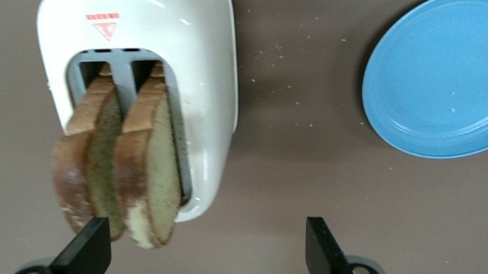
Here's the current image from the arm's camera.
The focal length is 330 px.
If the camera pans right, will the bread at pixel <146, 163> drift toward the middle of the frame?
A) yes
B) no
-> B)
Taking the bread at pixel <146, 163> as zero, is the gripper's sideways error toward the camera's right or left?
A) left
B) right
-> B)
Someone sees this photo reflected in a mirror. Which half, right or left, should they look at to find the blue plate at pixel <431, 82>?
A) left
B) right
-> A)
